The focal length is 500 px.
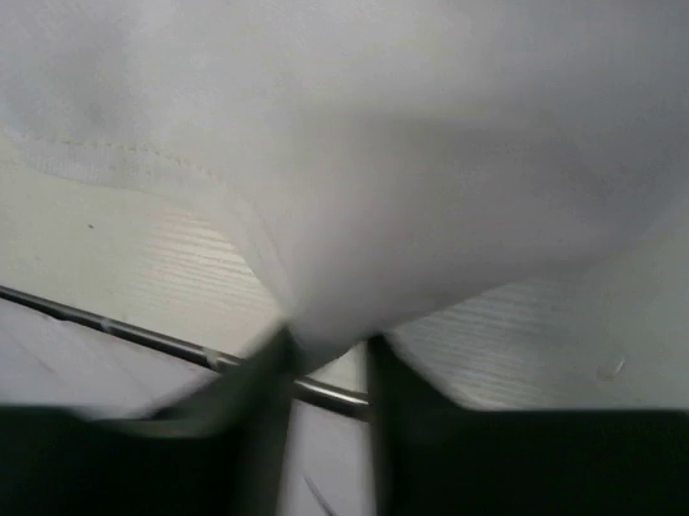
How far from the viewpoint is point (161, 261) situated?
187mm

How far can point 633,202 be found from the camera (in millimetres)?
99

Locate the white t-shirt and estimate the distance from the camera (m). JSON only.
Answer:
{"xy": [391, 146], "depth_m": 0.111}

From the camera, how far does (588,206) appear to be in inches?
4.05

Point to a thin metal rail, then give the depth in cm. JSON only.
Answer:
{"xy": [100, 323], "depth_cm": 25.5}

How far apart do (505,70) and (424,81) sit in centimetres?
1.6

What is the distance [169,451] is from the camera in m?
0.043

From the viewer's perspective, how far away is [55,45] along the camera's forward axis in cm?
12.9

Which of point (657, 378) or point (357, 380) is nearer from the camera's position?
point (657, 378)

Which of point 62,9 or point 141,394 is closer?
point 62,9

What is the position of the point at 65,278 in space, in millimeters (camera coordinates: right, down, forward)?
(-130, 10, 232)

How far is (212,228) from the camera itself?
0.159 meters

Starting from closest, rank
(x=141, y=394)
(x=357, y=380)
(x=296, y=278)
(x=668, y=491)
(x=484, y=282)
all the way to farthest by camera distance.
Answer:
(x=668, y=491) → (x=484, y=282) → (x=296, y=278) → (x=357, y=380) → (x=141, y=394)

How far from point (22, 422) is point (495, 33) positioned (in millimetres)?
88

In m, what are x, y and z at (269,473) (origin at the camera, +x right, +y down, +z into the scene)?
(-0.012, 0.034, 0.078)

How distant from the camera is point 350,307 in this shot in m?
0.162

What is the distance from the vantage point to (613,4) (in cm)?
7.7

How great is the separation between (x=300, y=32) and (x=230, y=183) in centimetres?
5.3

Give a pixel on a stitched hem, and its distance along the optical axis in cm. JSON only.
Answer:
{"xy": [126, 165], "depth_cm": 15.3}

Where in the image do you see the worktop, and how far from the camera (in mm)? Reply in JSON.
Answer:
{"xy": [138, 266], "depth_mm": 196}

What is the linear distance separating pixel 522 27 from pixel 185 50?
0.073 meters
